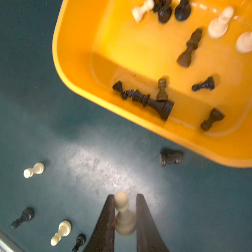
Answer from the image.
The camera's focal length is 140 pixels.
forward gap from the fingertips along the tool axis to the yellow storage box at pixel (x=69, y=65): 119 millimeters.
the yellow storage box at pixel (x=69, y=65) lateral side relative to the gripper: Left.
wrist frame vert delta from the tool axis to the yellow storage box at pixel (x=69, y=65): Up by 71 millimeters.
